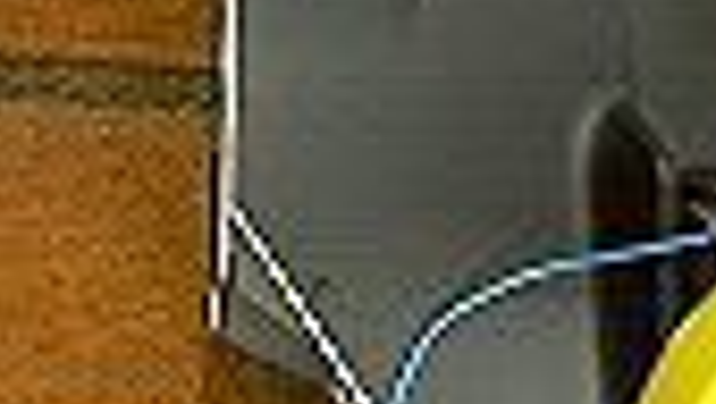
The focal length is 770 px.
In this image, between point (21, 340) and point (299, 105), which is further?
point (21, 340)

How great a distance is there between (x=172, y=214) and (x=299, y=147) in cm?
31.7

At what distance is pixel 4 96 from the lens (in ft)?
2.330

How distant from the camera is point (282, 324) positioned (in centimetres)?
42.0

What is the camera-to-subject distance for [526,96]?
1.403 feet

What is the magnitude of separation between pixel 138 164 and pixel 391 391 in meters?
0.390

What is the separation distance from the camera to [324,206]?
16.57 inches

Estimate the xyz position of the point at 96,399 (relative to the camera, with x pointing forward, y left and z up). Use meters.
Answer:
(0.712, 0.223, -0.173)

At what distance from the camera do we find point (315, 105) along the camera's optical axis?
0.428 m

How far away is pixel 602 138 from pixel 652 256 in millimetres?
73

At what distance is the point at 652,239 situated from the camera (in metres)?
0.417

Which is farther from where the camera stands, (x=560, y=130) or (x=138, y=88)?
(x=138, y=88)

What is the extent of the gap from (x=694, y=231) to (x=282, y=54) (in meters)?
0.248

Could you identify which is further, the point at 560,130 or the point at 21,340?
the point at 21,340

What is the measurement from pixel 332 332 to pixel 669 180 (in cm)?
20.6

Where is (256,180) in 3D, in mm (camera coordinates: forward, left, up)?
(423, 52, 11)

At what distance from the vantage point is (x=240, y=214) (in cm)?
41.9

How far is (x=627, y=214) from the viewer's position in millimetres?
415

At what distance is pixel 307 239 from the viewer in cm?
41.9

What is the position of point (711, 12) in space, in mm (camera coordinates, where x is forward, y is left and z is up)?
(481, -236, 127)

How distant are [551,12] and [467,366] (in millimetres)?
209
